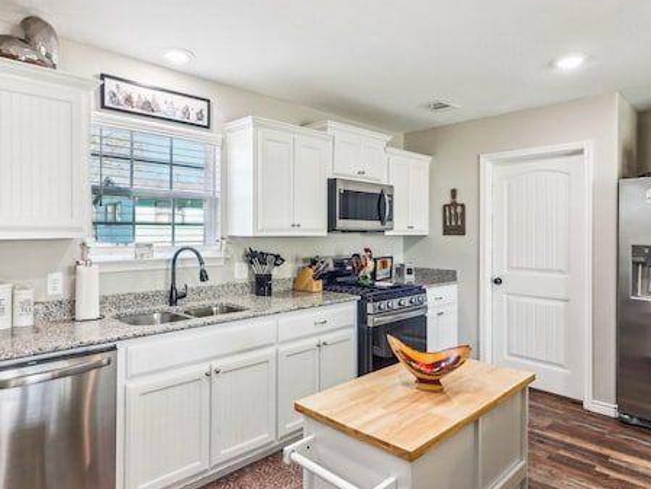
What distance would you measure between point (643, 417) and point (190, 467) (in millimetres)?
3144

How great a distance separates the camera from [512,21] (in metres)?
2.31

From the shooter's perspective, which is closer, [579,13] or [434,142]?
[579,13]

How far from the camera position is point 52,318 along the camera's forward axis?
2.39 m

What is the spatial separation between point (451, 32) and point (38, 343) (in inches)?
101

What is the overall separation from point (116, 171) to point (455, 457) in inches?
96.0

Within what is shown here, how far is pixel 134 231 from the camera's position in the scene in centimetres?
282

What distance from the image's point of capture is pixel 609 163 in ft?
11.5

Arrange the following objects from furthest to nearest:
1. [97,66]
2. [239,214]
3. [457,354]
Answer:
[239,214] → [97,66] → [457,354]

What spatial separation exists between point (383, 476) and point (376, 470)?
3 cm

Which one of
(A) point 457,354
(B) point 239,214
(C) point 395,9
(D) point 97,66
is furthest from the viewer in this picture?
(B) point 239,214

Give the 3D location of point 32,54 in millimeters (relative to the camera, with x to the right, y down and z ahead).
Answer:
(-1447, -938, 2145)

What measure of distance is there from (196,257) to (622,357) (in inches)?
126

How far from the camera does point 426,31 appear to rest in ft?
7.96

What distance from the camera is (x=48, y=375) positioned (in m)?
1.83

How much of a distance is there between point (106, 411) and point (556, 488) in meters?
2.40

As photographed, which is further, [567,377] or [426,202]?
[426,202]

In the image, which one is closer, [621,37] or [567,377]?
[621,37]

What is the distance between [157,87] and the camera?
2.87 m

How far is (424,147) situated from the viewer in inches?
186

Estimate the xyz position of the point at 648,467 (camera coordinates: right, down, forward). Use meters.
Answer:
(1.93, 1.34, 2.73)

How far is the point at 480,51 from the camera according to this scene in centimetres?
269

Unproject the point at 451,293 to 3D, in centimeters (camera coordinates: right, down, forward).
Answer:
(120, 47, 429)
